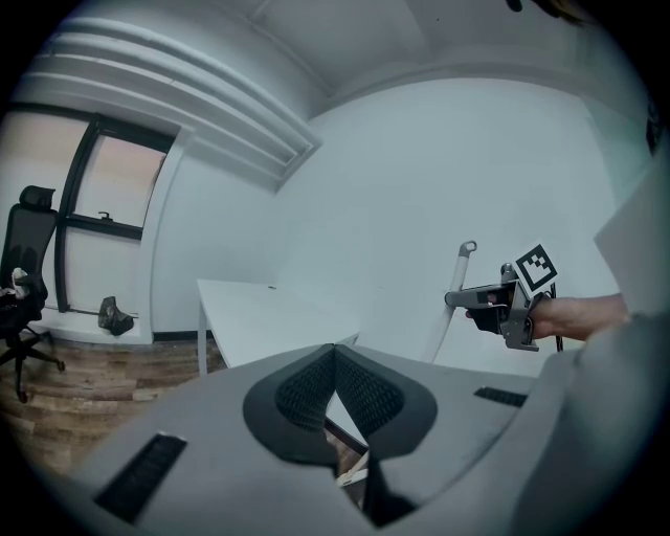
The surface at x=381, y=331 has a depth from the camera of 716 mm.
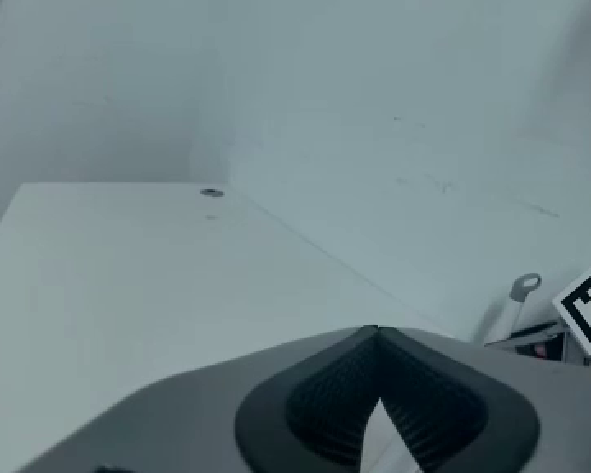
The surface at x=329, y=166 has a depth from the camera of 524 mm.
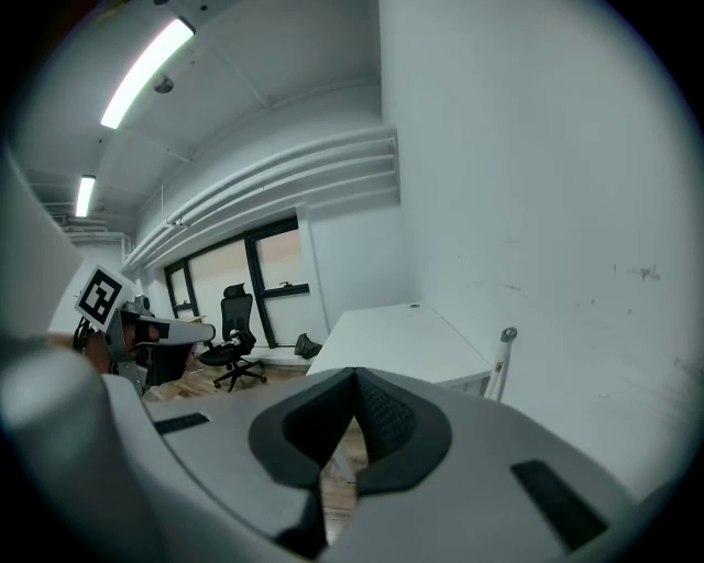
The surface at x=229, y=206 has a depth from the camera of 1601 mm.
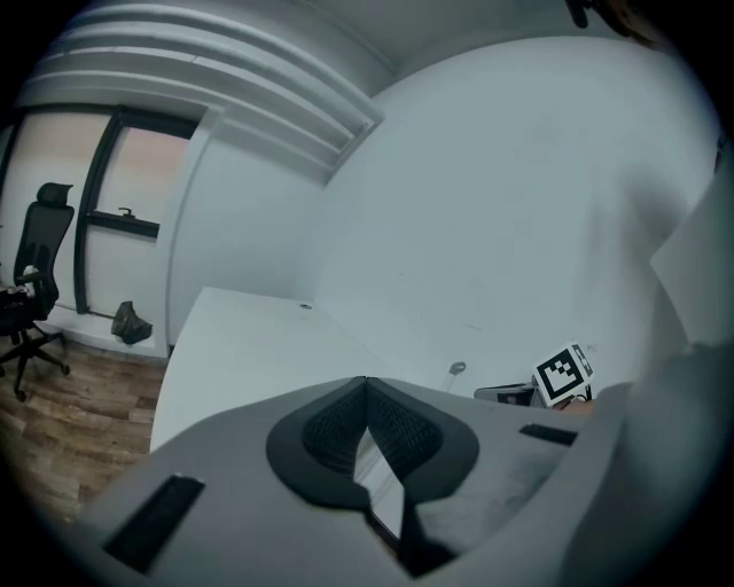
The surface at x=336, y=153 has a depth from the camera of 1233 mm.
